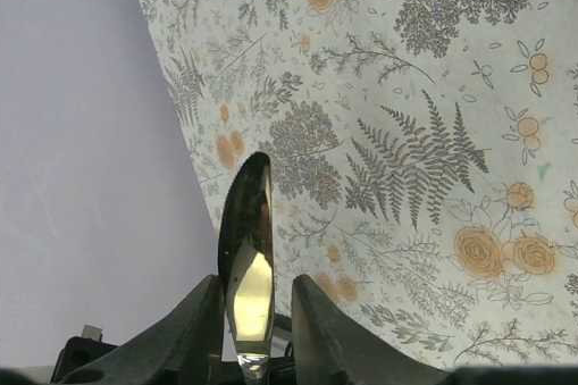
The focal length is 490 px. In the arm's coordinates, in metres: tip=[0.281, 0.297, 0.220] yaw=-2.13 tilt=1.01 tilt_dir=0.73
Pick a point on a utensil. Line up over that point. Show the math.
Utensil: pixel (251, 232)
Spot straight below the gripper: (257, 286)
Offset right in the picture ≈ 0.002 m
Offset up in the picture ≈ 0.023 m
Picture right, in the arm's axes = (cos(yaw), sin(yaw)) = (cos(-2.13), sin(-2.13)) = (-0.531, -0.848)
Picture up, in the arm's axes = (-sin(yaw), cos(yaw)) = (0.848, -0.531)
Move = offset right * picture right + offset up * picture up = 0.002 * (-0.531, -0.848) + 0.023 * (0.848, -0.531) = (0.018, -0.014) m
Target = tip + move = (0.281, 0.297) + (0.018, -0.014) = (0.299, 0.283) m
Distance to move = sqrt(0.018^2 + (-0.014)^2) = 0.023 m
Lined up already (within 0.02 m)? 0.023 >= 0.02, so no
